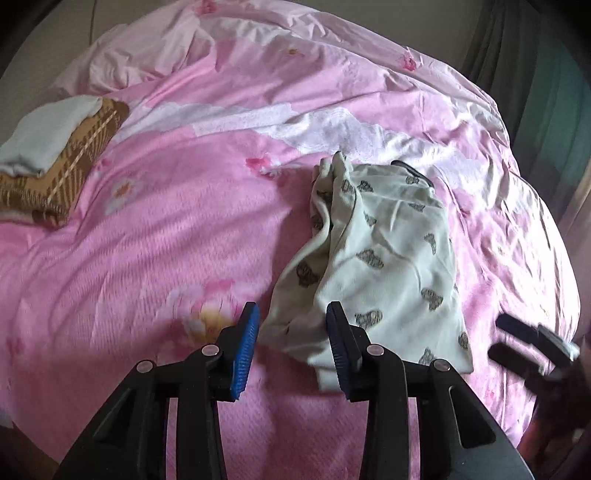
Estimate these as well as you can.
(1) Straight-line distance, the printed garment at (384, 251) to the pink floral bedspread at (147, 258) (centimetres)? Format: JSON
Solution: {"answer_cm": 18.7}
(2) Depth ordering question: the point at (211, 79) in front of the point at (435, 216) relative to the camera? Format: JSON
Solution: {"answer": false}
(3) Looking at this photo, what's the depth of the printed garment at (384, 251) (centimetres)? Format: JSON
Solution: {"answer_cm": 17.1}
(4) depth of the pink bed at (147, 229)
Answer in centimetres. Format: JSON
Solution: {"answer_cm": 16.6}
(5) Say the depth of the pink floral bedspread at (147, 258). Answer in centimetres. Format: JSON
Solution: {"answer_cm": 15.2}
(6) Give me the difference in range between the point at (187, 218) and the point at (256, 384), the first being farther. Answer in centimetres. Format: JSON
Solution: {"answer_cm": 5.3}
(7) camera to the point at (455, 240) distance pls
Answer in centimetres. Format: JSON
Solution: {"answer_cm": 25.9}
